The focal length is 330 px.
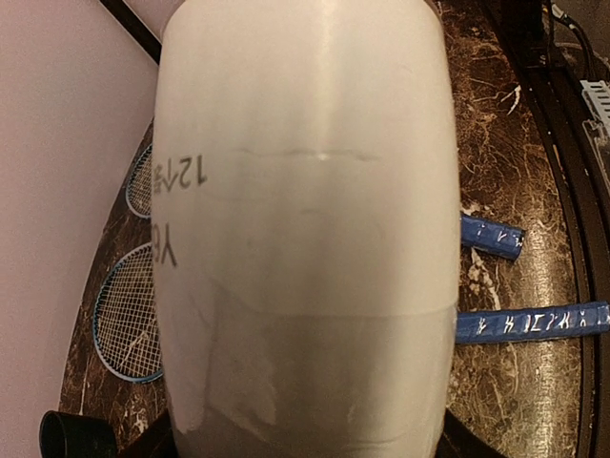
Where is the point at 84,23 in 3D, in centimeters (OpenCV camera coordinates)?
(-47.8, -46.4, 52.4)

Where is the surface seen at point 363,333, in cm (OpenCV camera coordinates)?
(1.0, 1.5, 4.6)

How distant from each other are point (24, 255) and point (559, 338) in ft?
2.403

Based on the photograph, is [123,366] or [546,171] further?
[123,366]

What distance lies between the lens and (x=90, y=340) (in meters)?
0.443

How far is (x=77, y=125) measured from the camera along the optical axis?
0.539 m

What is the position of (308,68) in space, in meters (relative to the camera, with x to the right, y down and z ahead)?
(0.002, -0.023, 0.043)

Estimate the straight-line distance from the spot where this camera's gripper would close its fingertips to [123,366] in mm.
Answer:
398

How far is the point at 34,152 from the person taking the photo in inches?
17.94

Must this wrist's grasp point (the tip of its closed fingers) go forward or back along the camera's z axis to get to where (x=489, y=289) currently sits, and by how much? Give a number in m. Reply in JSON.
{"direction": "forward", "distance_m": 0.153}

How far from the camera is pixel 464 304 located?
0.250m

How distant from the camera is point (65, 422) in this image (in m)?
0.284

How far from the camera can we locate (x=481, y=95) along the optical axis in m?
0.330

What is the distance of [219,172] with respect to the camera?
48mm

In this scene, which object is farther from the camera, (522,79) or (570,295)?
(522,79)

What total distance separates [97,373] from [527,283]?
1.833 ft

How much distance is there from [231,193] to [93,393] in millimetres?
521

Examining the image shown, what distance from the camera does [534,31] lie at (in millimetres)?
306

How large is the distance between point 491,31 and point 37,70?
80.0cm

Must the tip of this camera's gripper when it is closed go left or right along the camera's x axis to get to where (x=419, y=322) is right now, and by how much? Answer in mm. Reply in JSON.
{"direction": "right", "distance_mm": 17}

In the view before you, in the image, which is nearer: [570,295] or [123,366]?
[570,295]

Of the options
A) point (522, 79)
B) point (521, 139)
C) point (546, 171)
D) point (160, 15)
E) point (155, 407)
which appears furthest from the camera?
point (160, 15)

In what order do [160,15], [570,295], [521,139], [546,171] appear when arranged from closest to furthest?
[570,295]
[546,171]
[521,139]
[160,15]

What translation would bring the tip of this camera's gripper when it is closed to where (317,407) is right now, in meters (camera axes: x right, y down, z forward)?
(0.001, -0.027, -0.047)

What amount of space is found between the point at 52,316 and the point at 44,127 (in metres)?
0.354

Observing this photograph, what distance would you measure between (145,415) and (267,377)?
5.8 centimetres

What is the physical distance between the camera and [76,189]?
1.771 feet
